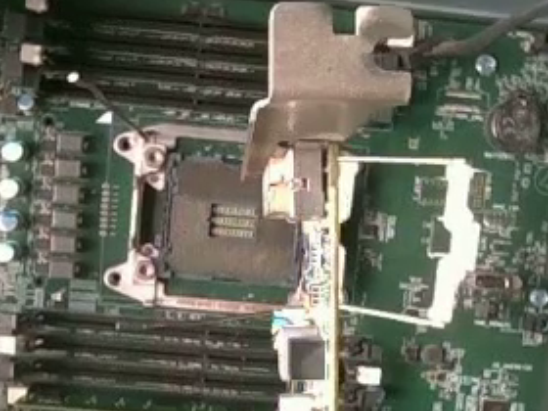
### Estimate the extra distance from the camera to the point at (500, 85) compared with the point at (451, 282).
2.1 inches

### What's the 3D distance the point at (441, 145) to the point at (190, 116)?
4.1 inches

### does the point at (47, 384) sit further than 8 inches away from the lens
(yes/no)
Yes

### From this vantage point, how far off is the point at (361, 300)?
12.9 inches

